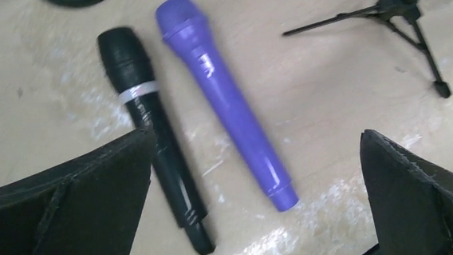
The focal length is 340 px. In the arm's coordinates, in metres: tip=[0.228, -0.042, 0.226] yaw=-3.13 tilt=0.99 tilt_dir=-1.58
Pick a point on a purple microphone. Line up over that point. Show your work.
Purple microphone: pixel (180, 17)
Spot straight below the gripper: (259, 133)
Error right in the image ~ -0.076 m
Error up in the image ~ 0.107 m
Image right, in the arm's axes = (cos(yaw), sin(yaw)) = (cos(-3.13), sin(-3.13)) = (-1.000, -0.012)
Image up, in the arm's axes = (-sin(yaw), cos(yaw)) = (0.012, -1.000)
Move = error right * image right + error up * image up = -0.076 * (-1.000, -0.012) + 0.107 * (0.012, -1.000) = (0.077, -0.106) m
New position = tip + move = (0.228, -0.042) + (0.077, -0.106) = (0.305, -0.148) m
Length of the move = sqrt(0.077**2 + (-0.106)**2) = 0.131 m
Already lined up (within 0.02 m)? 0.131 >= 0.02, so no
